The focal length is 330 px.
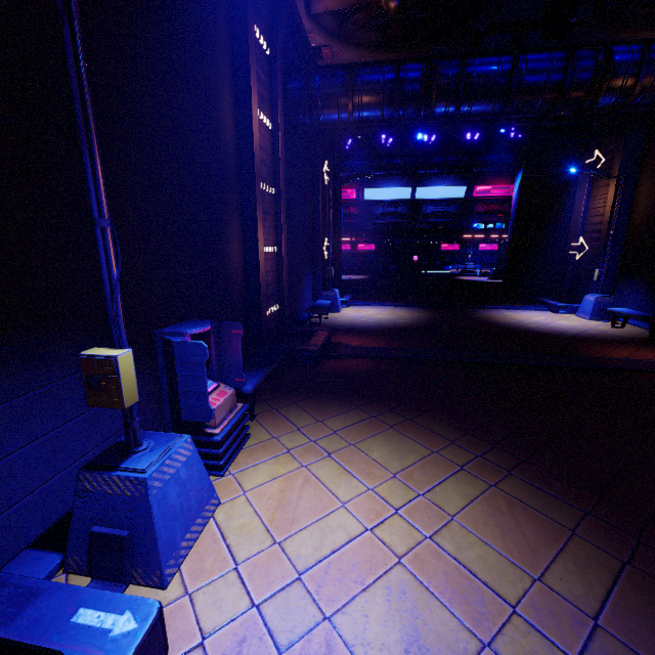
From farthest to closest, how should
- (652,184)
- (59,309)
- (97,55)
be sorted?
(652,184), (97,55), (59,309)

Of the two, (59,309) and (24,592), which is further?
(59,309)

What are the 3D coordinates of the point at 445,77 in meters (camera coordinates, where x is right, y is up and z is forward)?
(3.74, 7.93, 10.38)

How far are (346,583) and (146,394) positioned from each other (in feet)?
12.1

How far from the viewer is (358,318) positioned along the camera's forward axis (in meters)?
14.2

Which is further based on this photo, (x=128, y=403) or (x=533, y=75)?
(x=533, y=75)

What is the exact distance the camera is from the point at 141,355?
187 inches

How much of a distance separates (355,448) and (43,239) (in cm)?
462

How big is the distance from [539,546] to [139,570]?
3920 mm

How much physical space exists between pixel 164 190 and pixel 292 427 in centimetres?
433

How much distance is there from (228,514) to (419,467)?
2.57 m

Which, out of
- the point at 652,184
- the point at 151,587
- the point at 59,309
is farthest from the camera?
the point at 652,184

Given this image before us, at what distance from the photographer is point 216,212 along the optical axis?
673cm

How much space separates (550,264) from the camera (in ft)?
68.1

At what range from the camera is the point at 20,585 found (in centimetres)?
254

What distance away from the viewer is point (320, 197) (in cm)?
1589

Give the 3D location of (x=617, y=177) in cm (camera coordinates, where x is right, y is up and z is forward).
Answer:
(1154, 597, 1303)

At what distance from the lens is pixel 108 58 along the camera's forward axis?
13.1 ft

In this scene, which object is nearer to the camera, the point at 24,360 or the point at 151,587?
the point at 151,587

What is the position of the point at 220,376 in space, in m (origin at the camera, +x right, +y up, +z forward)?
(-1.65, -0.75, 5.05)

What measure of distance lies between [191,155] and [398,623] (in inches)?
274

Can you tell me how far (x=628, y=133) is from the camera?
13273mm

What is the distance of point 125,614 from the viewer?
234cm
